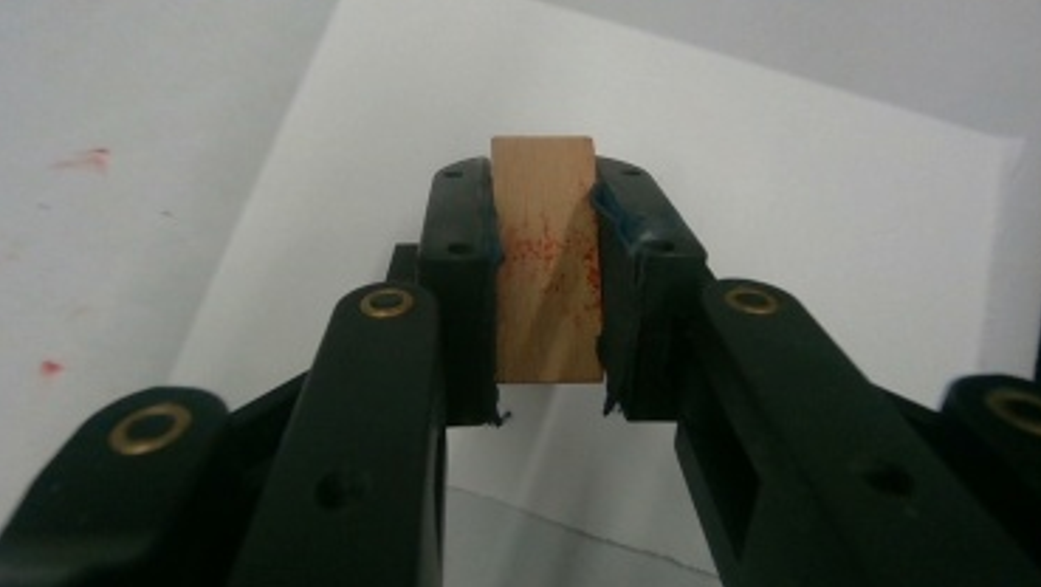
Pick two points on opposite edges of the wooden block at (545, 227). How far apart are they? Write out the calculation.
Real size: about 3.9 cm
Edge pixels: (543, 138), (550, 381)
Size in the image = sqrt((550 - 543)^2 + (381 - 138)^2) = 243 px
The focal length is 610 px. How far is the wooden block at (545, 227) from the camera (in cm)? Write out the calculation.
Depth = focal length * real size / size in the image = 610 * 3.9 / 243 = 9.8 cm
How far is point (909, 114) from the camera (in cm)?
13.3
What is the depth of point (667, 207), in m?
0.09
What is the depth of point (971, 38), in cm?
13.8
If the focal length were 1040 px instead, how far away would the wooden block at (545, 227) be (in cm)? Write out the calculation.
Depth = focal length * real size / size in the image = 1040 * 3.9 / 243 = 16.7 cm
